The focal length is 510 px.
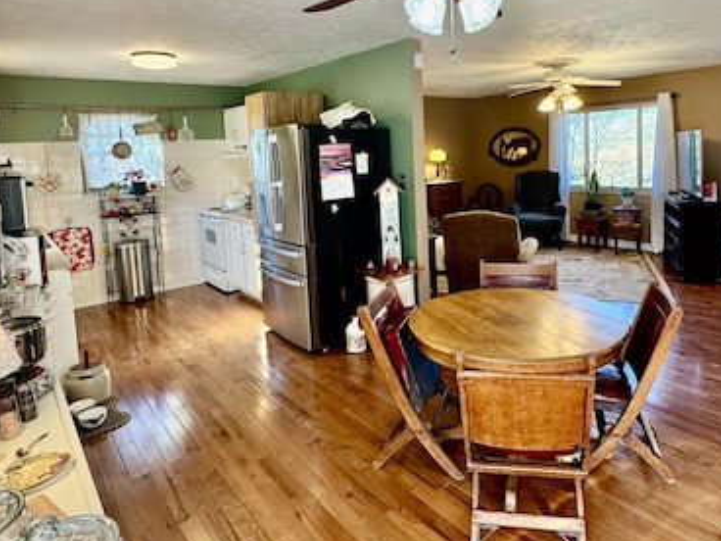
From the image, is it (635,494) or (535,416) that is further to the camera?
(635,494)

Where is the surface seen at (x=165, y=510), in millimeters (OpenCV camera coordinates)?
(-810, 1005, 2543)

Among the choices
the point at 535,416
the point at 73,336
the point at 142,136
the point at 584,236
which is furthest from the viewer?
the point at 584,236

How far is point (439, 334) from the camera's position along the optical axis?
7.41 ft

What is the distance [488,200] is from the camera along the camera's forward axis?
327 inches

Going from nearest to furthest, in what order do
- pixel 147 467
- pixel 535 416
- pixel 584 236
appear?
pixel 535 416 → pixel 147 467 → pixel 584 236

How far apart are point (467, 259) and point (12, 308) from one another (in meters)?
3.13

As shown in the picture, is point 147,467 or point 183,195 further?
point 183,195

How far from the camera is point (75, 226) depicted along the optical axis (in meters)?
5.68

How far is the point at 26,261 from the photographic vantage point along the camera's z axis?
3.04 meters

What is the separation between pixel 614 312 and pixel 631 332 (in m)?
0.27

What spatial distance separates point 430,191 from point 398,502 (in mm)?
6109

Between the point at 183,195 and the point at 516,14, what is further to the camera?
the point at 183,195

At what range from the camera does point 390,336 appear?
7.72 ft

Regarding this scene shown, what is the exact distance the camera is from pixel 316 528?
229 cm

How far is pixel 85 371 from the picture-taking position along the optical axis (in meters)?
3.53

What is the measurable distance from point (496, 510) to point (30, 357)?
86.8 inches

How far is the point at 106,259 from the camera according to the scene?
5.88 metres

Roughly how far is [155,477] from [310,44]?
2918 millimetres

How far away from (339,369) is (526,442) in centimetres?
206

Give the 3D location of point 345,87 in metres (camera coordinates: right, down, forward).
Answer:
(-0.12, -1.66, 4.41)

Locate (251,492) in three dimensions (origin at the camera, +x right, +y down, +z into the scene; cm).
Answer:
(-46, 97, 258)

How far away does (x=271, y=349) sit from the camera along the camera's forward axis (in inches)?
169
